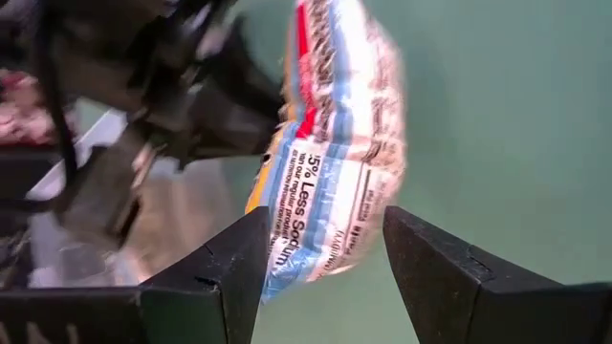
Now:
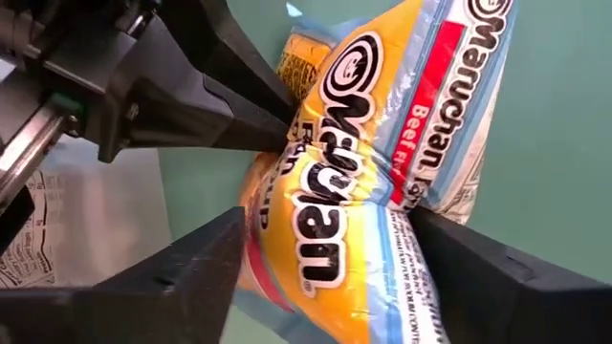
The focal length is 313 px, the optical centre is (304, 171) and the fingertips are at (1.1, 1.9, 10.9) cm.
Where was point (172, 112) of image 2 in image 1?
[223, 136]
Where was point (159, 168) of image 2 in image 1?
[223, 173]
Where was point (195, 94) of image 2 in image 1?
[237, 122]
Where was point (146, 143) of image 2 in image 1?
[207, 156]
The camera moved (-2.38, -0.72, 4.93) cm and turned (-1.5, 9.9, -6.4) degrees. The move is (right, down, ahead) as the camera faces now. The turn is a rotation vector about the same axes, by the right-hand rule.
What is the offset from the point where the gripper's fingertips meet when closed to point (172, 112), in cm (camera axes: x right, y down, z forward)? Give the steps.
In image 1: (223, 136)
Lens distortion: small
With the camera's turn undone = (223, 136) rotated by (1.5, -9.9, 6.4) degrees = (167, 113)
Disparity in x = 167 - 172 = -5 px, too small to triangulate
Depth ≈ 10.3 cm
Right of the camera = (x - centre x) * depth / focal length = (172 - 304) * 10.3 / 313 = -4.3 cm
Down from the camera = (y - centre y) * depth / focal length = (112 - 171) * 10.3 / 313 = -1.9 cm
From the fingertips = (right, down, depth) - fingertips = (-4.3, -1.9, 10.3) - (1.1, 1.9, 10.9) = (-5.4, -3.8, -0.6) cm
Is that point where the fingertips would close? no
